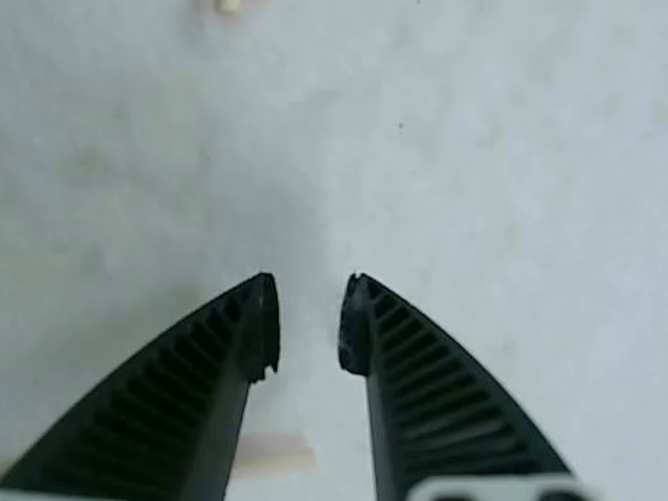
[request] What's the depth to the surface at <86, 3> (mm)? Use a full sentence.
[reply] The surface at <86, 3> lies at roughly 143 mm from the camera.
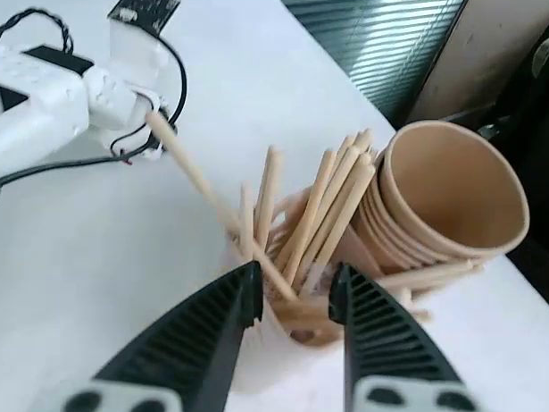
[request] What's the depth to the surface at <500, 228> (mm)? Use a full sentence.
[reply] The surface at <500, 228> lies at roughly 204 mm from the camera.
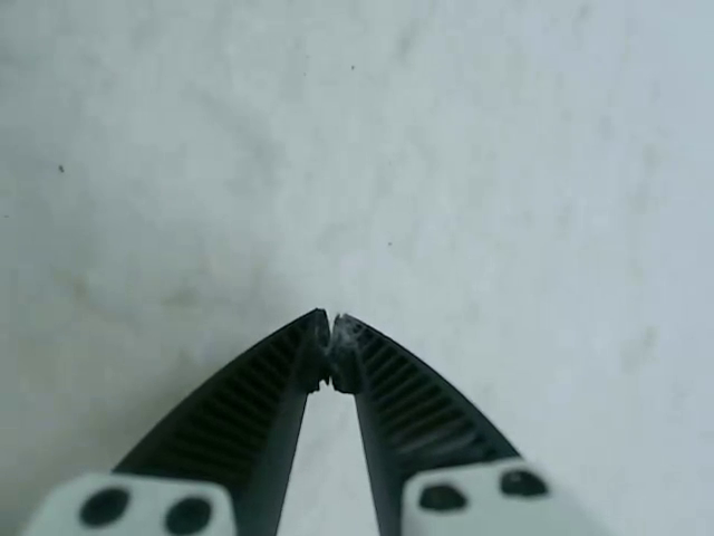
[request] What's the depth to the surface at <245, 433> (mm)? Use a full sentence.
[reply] The surface at <245, 433> lies at roughly 94 mm from the camera.
